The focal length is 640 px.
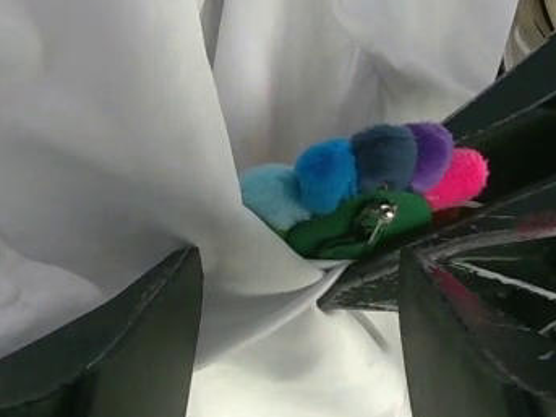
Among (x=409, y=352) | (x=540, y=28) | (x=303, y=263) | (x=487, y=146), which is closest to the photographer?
(x=409, y=352)

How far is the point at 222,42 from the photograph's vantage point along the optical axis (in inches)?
7.24

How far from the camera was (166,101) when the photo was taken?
0.465 feet

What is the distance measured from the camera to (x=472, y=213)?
0.169m

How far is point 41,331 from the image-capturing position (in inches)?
5.44

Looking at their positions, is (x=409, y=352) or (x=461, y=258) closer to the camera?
(x=409, y=352)

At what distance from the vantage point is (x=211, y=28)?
18.7 centimetres

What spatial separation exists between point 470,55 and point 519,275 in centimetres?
16.3

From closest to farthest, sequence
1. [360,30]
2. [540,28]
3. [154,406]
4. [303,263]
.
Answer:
[154,406], [303,263], [360,30], [540,28]

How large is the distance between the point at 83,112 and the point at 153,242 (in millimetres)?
35

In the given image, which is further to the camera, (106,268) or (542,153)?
(542,153)

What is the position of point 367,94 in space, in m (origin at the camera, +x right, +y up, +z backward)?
(0.035, 0.045, -0.248)

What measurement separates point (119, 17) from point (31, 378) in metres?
0.089

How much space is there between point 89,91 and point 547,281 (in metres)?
0.140

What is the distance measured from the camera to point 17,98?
0.448 feet

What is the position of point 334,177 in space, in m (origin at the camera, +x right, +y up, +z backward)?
(0.013, 0.007, -0.140)

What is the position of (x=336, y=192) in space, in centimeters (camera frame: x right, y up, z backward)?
(1.3, 0.4, -14.2)

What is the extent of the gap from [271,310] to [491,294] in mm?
70

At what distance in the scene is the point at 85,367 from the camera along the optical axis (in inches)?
3.21

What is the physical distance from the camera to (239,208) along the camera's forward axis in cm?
14.8

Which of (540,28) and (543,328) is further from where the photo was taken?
(540,28)

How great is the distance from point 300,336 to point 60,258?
0.076 meters

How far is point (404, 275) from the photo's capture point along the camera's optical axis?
13.8 cm
